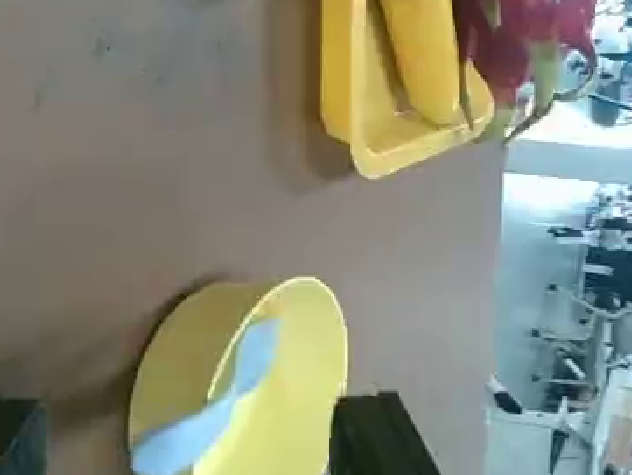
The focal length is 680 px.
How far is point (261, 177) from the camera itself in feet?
1.088

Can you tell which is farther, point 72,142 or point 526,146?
point 526,146

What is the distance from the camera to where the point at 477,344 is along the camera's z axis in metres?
0.742

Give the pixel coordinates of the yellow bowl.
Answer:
(282,474)

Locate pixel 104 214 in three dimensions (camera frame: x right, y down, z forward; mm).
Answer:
(-78, -8, 243)

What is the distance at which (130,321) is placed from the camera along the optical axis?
263 millimetres

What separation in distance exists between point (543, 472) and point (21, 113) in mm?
2634

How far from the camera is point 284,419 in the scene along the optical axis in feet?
1.109

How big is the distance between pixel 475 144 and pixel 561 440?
2.202 m

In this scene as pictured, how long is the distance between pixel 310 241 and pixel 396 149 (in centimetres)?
7.3

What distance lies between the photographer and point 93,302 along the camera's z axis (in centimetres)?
24.4

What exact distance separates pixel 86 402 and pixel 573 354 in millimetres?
5498

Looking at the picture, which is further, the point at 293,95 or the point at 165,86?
the point at 293,95

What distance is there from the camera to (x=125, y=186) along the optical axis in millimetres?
250

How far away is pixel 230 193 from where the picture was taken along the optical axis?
310mm

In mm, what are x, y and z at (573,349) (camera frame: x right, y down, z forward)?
(1887, 820, 5321)

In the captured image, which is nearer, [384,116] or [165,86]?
[165,86]

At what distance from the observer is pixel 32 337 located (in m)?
0.222
